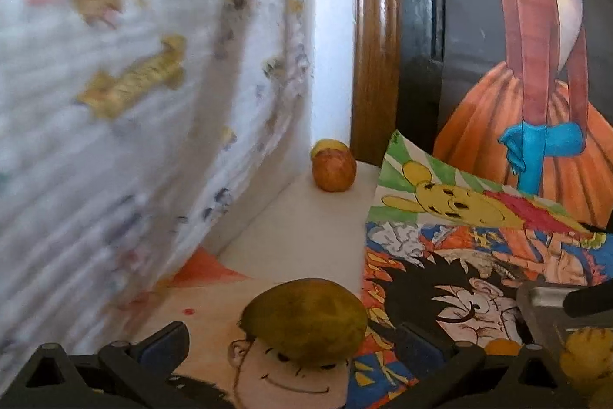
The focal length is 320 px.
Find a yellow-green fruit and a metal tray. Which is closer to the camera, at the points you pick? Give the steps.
Yellow-green fruit: at (311, 320), depth ≈ 16.6 cm
Metal tray: at (551, 326), depth ≈ 20.3 cm
Depths: 16.6 < 20.3
Closer: yellow-green fruit
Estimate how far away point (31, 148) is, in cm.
8.0
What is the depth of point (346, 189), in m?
0.445
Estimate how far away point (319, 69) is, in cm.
47.7
